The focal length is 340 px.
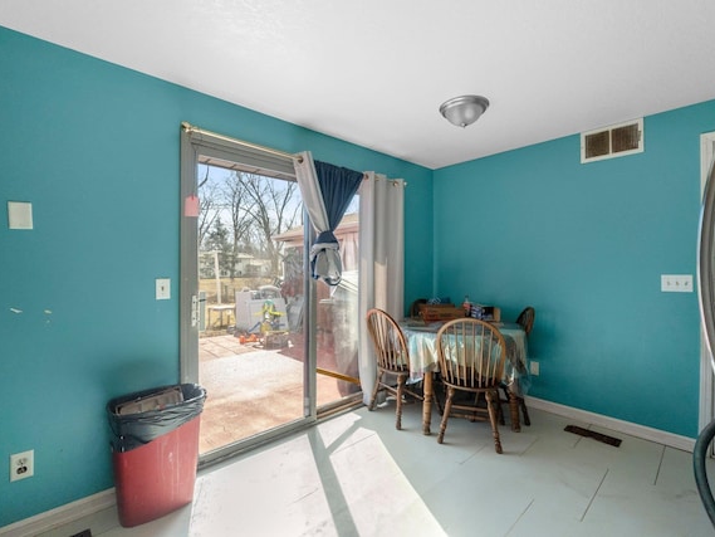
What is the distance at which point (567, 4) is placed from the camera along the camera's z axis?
1.43 meters

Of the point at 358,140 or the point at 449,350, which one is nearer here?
the point at 449,350

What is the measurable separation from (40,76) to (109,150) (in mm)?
405

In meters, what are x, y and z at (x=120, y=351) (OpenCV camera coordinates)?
(-1.30, 0.46, 1.96)

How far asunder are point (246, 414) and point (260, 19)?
2404 millimetres

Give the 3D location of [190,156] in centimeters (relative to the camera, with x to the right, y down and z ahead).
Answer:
(-104, -70, 220)

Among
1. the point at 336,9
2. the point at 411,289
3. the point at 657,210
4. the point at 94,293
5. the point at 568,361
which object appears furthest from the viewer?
the point at 411,289

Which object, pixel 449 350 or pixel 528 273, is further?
pixel 528 273

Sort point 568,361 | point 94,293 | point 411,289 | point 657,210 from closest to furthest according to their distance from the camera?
point 94,293, point 657,210, point 568,361, point 411,289

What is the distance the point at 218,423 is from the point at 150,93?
2106 millimetres

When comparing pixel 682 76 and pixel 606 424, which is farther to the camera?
pixel 606 424

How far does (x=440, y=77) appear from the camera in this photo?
2016 mm

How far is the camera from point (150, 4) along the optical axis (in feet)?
5.01

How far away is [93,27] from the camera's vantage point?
5.50ft

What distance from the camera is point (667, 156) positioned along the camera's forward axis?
233 cm

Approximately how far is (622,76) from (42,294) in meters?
3.35

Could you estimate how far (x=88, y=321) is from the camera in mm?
1874

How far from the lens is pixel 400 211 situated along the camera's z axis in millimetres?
3318

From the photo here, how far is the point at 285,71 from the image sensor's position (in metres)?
1.99

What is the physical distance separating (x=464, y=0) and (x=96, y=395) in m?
2.61

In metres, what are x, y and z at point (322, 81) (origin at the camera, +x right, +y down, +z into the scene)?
(-0.21, -1.13, 2.09)

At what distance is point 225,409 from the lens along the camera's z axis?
2.43 m

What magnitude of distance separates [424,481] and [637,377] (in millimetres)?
1817
